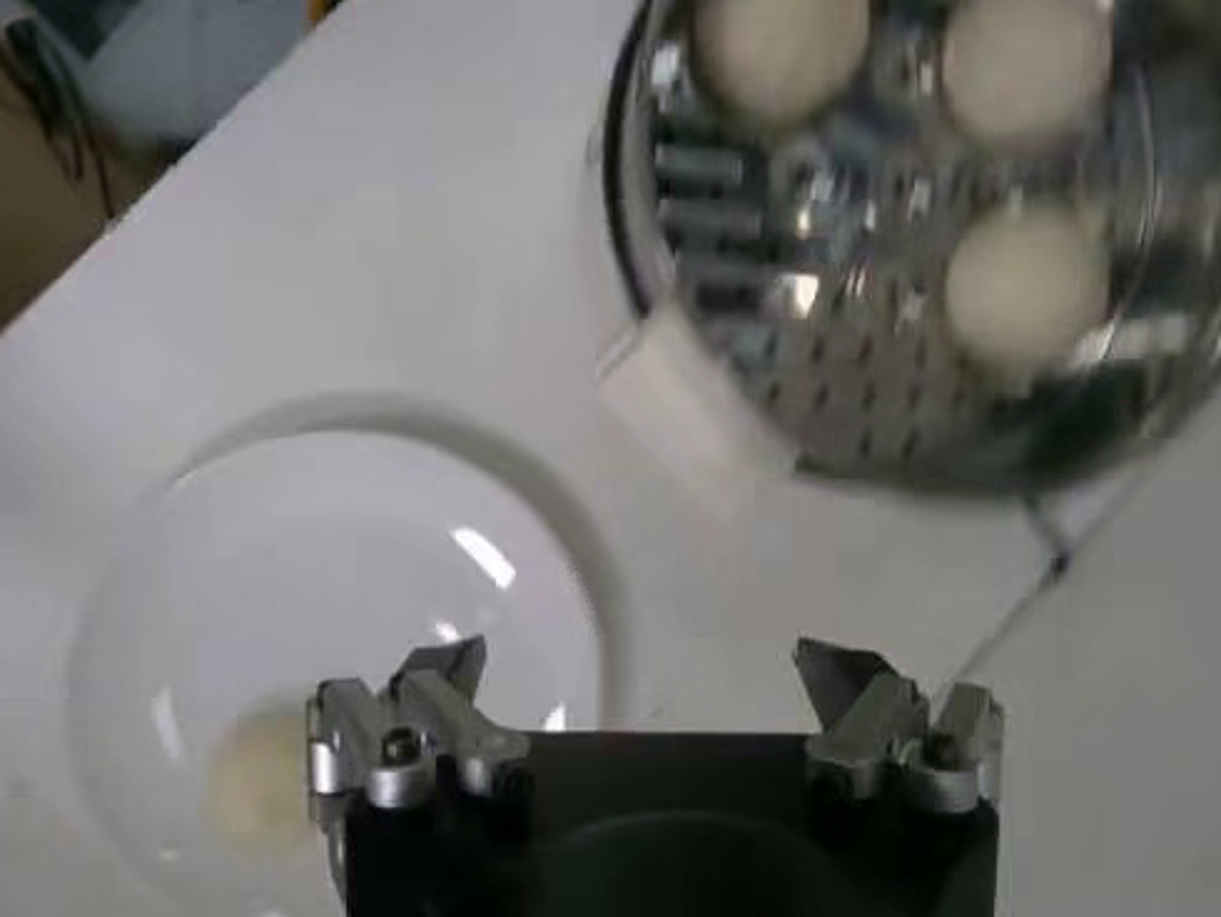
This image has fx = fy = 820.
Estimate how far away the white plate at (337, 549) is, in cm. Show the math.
Physical size ≈ 31.5 cm
Opposite edges: (95, 813), (524, 504)
Apparent size = √((524 - 95)² + (813 - 504)²) = 529 px
Distance = focal length · physical size / apparent size = 820 · 31.5 / 529 = 48.8 cm
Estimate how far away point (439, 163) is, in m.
0.490
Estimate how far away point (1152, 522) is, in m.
0.534
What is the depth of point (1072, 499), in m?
0.583
